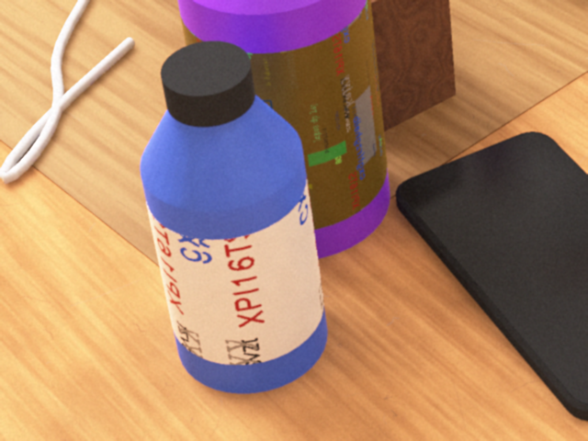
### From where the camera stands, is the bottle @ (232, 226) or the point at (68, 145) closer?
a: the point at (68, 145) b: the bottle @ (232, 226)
b

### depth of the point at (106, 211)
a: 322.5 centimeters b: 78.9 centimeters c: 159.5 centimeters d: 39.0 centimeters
b

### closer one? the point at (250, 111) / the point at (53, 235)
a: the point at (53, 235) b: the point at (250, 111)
b

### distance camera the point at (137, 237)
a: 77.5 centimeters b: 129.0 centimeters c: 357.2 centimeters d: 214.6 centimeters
a

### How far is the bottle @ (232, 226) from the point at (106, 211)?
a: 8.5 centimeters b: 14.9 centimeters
b

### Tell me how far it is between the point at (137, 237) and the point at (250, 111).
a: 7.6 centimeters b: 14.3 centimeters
b

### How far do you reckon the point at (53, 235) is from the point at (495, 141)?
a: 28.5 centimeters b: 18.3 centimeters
b

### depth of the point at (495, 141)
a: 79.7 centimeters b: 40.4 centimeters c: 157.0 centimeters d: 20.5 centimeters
a

